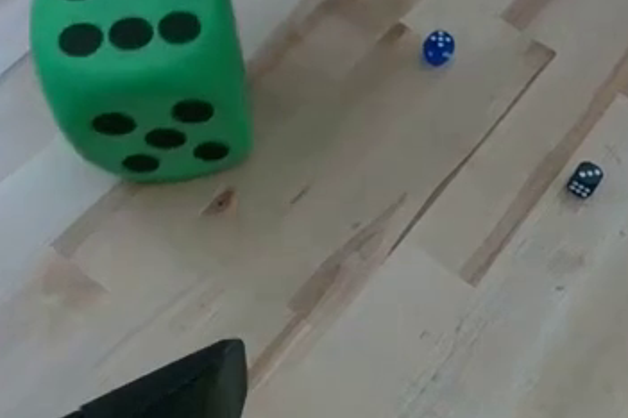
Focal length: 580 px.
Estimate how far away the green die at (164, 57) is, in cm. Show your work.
True size ≈ 7.5 cm
Edges: (42, 83), (238, 42)
Size in the image = √((238 - 42)² + (83 - 42)²) = 200 px
Distance from the camera = focal length · true size / size in the image = 580 · 7.5 / 200 = 21.8 cm
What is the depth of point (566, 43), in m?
0.35
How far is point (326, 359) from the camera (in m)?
0.27
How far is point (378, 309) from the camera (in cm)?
27.9
